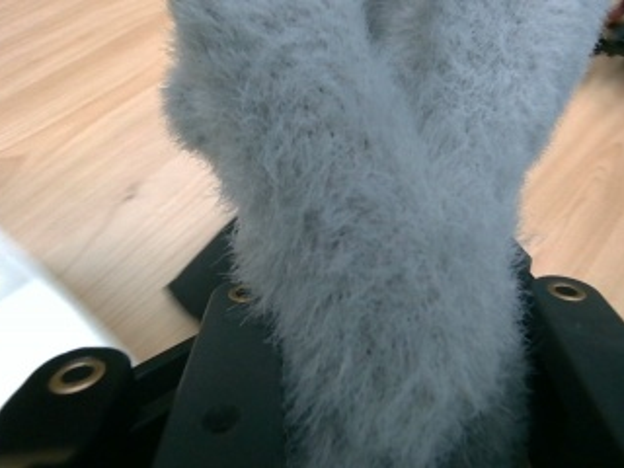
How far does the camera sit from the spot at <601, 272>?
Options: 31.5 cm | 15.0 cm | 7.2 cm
31.5 cm

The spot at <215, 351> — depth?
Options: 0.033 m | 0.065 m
0.065 m

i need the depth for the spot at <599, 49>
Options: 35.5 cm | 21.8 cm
35.5 cm

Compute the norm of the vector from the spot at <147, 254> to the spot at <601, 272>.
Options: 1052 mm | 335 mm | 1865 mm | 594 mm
335 mm

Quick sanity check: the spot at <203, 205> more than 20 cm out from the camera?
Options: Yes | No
Yes

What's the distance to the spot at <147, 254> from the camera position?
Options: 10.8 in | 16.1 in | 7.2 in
10.8 in

